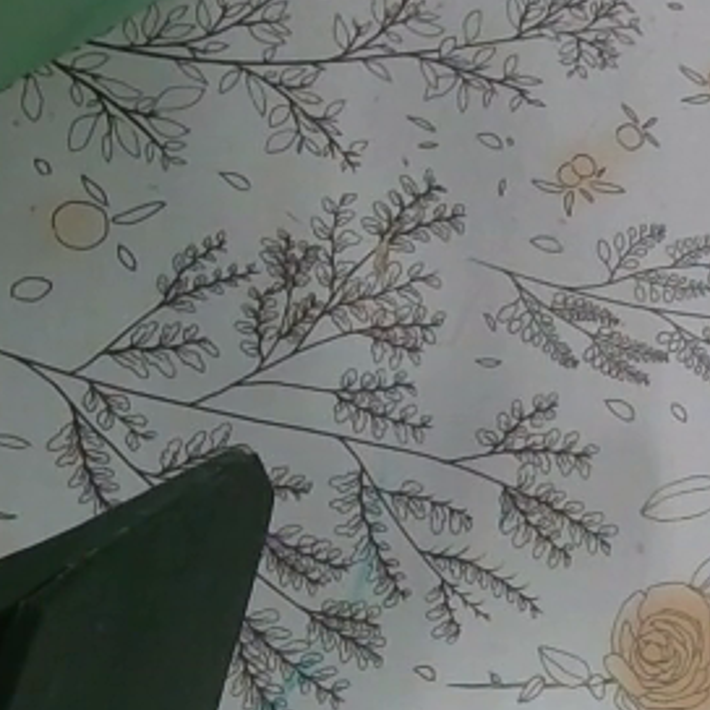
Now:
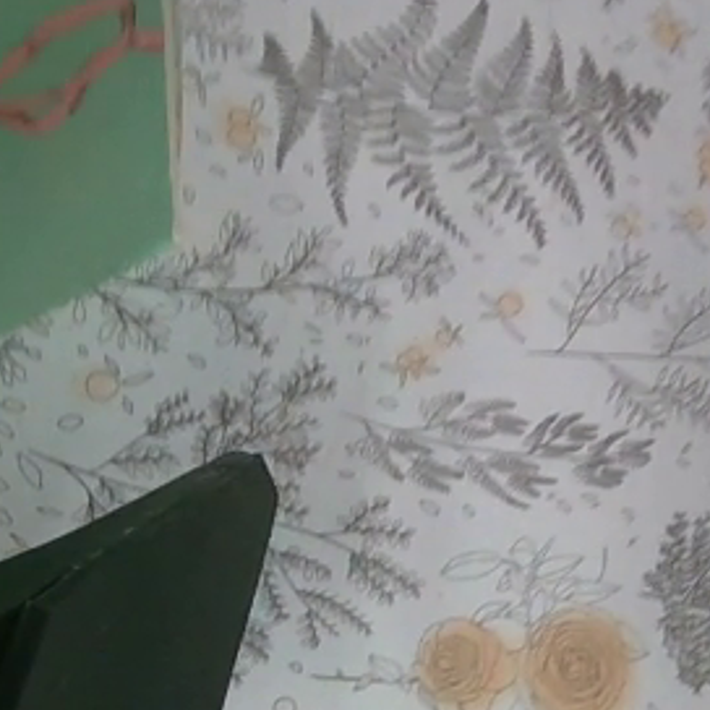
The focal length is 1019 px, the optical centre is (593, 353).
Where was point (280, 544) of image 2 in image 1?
[389, 479]
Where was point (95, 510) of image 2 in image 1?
[83, 436]
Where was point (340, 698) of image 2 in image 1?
out of view
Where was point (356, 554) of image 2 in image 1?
[510, 489]
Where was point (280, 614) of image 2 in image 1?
[396, 591]
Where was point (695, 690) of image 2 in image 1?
out of view
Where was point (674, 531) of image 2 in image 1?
out of view
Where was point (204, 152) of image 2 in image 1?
out of view
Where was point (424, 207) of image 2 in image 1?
out of view
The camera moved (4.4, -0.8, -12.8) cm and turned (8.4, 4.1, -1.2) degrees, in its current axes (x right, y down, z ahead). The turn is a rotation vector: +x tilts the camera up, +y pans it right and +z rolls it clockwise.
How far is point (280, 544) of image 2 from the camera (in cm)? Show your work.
Match in image 1: (389, 479)
Lens distortion: small
Corrected for the turn = (389, 479) rotated by (-8.4, -4.1, 1.2) degrees = (300, 633)
Disparity in y = 633 - 544 = 89 px
Pixels from centre = 633 - 353 = 280 px
Depth = (focal length * move down - pixels from centre * move ahead) / disparity = (1019 * (-0.8) - 280 * (-12.8)) / 89 = (-815.2 - (-3584)) / 89 = 2768.8 / 89 = 31.1 cm
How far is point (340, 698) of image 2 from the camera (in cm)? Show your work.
Match in image 1: out of view, so can't triangulate
Depth by eye: about 30.9 cm
